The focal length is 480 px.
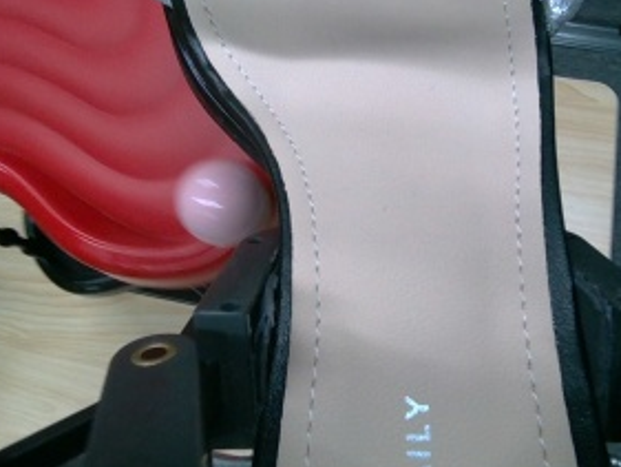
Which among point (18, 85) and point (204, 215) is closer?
point (204, 215)

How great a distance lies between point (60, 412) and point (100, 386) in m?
0.045

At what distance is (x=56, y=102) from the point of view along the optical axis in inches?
8.56

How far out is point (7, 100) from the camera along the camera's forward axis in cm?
22.2

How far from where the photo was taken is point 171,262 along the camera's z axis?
20.2 cm

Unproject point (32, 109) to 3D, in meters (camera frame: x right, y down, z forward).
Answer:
(-0.118, -0.053, 0.220)

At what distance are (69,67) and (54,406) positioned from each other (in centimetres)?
42.2

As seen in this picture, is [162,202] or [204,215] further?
[162,202]

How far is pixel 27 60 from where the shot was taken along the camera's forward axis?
0.714ft

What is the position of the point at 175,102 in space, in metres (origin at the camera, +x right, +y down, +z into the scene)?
(-0.055, -0.054, 0.205)

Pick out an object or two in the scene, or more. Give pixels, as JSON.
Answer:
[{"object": "sandal", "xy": [420, 182]}]

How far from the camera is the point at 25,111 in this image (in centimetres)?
22.0

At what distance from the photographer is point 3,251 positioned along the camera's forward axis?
0.585 meters

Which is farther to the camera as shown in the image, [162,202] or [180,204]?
[162,202]

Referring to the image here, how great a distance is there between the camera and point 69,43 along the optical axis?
0.693 feet

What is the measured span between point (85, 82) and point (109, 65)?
0.014m

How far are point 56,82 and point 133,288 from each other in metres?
0.347

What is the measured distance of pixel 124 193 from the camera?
215 mm
